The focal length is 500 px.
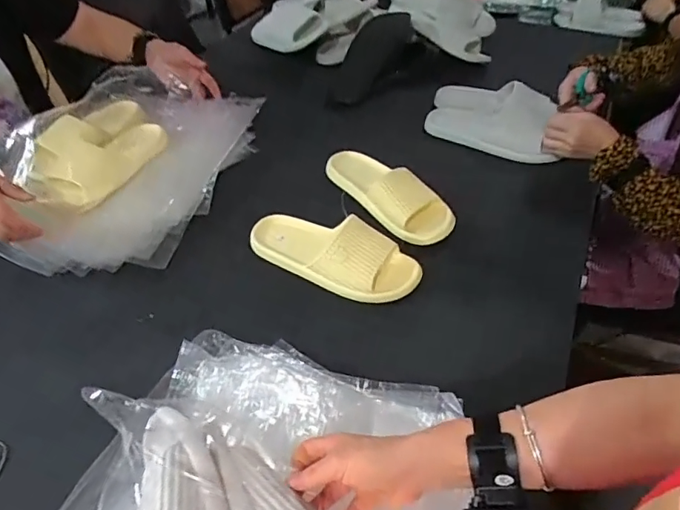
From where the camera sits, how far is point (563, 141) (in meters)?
0.893

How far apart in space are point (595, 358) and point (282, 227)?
0.857 meters

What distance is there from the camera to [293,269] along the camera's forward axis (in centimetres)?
76.0

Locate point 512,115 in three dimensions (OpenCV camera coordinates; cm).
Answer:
(36.0, -29.2, 105.4)

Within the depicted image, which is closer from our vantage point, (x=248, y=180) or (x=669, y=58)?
(x=248, y=180)

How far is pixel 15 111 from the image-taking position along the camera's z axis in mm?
1022

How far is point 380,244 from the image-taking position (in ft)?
2.458

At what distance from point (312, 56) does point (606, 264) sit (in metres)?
0.886

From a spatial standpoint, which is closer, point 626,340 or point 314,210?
point 314,210

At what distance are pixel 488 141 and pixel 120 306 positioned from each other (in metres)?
0.763

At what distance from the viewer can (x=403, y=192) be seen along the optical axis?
88.0cm

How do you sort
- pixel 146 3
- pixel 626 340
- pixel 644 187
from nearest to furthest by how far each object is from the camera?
pixel 644 187
pixel 626 340
pixel 146 3

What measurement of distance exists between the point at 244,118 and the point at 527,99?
596 millimetres

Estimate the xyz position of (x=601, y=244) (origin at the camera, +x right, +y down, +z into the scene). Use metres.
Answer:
(0.523, -0.022, 1.009)

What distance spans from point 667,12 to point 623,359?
103.2 centimetres

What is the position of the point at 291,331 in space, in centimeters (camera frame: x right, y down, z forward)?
(-7.5, 12.0, 78.7)

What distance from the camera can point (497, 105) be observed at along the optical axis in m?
1.057

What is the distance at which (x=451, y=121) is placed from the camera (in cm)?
102.6

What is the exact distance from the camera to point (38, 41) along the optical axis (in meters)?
1.182

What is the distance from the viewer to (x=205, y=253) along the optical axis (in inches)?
30.88

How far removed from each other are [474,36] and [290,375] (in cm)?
105.9

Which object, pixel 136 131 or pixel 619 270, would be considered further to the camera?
pixel 619 270

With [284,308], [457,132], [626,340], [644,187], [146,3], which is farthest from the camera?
[146,3]
